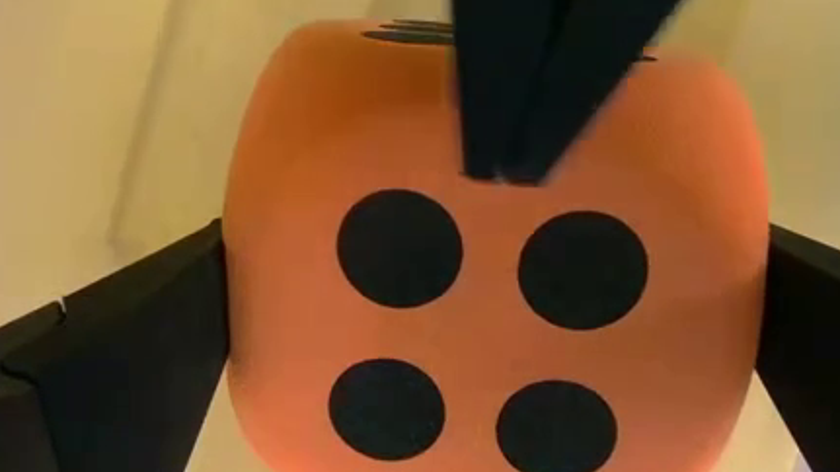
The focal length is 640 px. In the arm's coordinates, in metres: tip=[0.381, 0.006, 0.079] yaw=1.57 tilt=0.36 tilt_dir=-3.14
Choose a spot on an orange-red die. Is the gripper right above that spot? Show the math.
Orange-red die: pixel (494, 332)
Where the gripper would land: (493, 256)
Error right in the picture ≈ -0.001 m
Error up in the picture ≈ -0.008 m
Picture right, in the arm's axes = (cos(yaw), sin(yaw)) = (cos(1.57), sin(1.57)) = (0.001, 1.000)
Picture up, in the arm's axes = (-sin(yaw), cos(yaw)) = (-1.000, 0.001)
Move = error right × picture right + error up × picture up = -0.001 × (0.001, 1.000) + (-0.008) × (-1.000, 0.001) = (0.008, -0.001) m
New position = tip + move = (0.381, 0.006) + (0.008, -0.001) = (0.389, 0.005) m
Length of the move = √(0.008² + (-0.001)²) = 0.008 m
Lined up (within 0.02 m)? 0.008 < 0.02, so yes
